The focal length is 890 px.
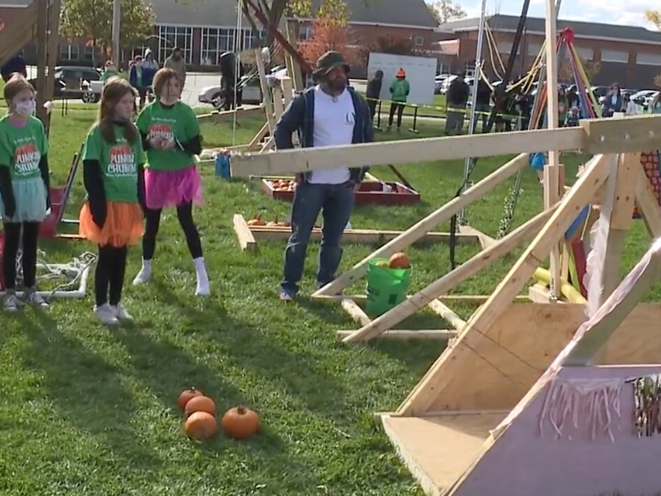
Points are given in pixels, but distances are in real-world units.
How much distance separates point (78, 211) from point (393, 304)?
180 inches

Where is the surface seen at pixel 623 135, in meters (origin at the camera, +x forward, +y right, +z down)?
(3.62, 1.19, -0.45)

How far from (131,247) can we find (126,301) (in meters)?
1.65

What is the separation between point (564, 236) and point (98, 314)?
326 cm

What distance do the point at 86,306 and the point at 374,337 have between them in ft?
6.95

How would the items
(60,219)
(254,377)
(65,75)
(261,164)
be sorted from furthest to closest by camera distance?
(65,75) > (60,219) > (254,377) > (261,164)

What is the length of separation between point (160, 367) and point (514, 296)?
220cm

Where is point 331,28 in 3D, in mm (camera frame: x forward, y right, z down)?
(49049, 55, -12116)

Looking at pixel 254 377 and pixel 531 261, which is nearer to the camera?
pixel 531 261

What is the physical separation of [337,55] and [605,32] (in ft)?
247

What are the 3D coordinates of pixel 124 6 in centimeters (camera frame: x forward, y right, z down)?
(4005, -937, -1097)

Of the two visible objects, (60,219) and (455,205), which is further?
(60,219)

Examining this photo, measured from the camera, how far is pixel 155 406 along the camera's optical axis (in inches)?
188

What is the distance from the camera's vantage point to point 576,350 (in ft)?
11.9

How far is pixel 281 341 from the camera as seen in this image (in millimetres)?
5954

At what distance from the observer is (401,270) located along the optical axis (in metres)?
6.62

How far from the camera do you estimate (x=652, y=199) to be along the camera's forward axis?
14.6 ft

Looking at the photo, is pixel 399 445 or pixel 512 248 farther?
pixel 512 248

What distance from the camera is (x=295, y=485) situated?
13.2 ft

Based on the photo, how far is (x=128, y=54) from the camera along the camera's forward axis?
49099 millimetres

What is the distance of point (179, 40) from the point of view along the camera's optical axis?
66726mm

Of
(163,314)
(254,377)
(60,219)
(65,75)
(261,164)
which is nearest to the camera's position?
(261,164)

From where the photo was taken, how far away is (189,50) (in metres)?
67.1
